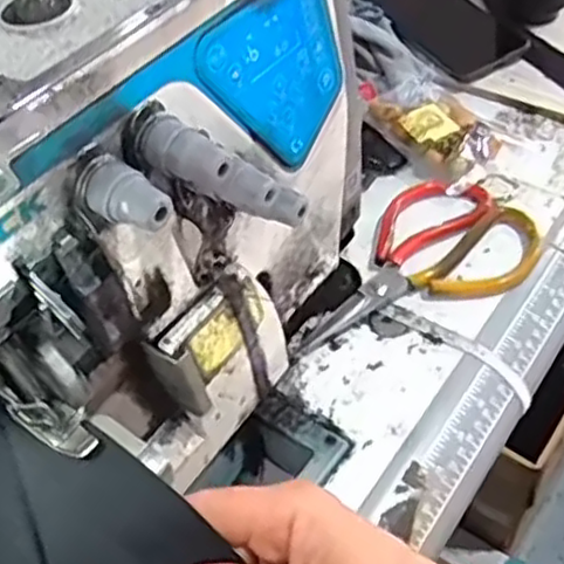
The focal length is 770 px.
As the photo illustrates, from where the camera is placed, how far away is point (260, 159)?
388 millimetres

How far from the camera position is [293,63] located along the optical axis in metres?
0.387

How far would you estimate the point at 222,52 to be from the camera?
1.132 ft

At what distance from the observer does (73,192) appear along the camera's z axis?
0.303 metres

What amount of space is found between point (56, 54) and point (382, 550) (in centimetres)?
23.8

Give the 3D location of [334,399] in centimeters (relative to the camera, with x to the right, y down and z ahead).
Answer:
(3.1, 6.9, 46.2)

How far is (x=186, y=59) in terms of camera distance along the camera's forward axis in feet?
1.097

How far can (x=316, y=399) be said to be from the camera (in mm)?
463

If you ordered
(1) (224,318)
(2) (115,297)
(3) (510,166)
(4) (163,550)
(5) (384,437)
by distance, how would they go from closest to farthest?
(4) (163,550)
(2) (115,297)
(1) (224,318)
(5) (384,437)
(3) (510,166)

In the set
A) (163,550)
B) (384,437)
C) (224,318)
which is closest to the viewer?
(163,550)

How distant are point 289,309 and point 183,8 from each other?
0.221 m

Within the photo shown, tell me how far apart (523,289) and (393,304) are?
84 millimetres

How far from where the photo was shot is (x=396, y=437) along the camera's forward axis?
44.3 cm

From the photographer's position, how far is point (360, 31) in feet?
2.073

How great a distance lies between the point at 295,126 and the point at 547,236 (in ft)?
0.730

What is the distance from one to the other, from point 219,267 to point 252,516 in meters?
0.128

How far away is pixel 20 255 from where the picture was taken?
30.0 centimetres

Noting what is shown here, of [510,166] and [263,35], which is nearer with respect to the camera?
[263,35]

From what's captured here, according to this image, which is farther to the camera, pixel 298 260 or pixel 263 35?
pixel 298 260

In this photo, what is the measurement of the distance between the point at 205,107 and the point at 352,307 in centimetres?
19.8

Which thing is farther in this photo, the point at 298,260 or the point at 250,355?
the point at 298,260

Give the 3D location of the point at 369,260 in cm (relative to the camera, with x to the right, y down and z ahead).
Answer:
(5.9, -1.5, 52.5)

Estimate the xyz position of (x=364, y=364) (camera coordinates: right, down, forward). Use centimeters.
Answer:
(5.0, 5.0, 47.7)
